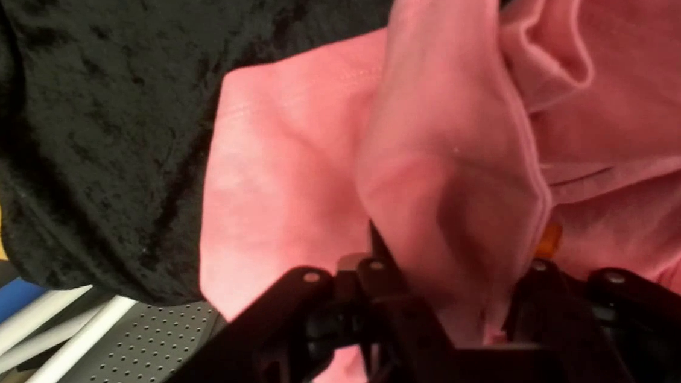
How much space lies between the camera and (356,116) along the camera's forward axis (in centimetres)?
15.9

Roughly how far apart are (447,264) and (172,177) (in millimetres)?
144

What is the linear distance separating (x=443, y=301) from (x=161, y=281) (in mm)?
187

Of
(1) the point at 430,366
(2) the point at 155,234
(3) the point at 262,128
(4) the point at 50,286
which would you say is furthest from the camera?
(4) the point at 50,286

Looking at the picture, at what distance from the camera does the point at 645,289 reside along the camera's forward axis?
0.11 metres

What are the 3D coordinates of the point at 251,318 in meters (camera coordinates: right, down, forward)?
(-0.020, 0.029, 0.102)

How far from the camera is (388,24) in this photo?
0.14 m

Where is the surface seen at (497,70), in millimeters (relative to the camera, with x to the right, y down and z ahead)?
(44, -34, 123)

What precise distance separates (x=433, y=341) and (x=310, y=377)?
0.04 metres

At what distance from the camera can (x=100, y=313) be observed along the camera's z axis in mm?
738

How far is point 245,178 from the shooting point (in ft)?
0.56

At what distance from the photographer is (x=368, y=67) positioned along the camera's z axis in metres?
0.15

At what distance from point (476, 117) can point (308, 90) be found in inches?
2.48

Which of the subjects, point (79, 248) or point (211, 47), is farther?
point (79, 248)

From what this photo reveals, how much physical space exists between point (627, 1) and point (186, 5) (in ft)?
0.49

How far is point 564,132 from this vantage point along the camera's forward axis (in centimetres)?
13.9

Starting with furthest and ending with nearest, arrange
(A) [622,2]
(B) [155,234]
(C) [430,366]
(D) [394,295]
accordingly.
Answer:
(B) [155,234], (A) [622,2], (D) [394,295], (C) [430,366]

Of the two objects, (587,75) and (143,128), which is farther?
(143,128)

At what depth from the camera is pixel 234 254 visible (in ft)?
0.59

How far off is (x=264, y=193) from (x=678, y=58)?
0.471 ft

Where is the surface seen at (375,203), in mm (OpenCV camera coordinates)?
(11, 4, 141)

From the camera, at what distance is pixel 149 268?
0.26 meters

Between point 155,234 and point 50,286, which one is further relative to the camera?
point 50,286
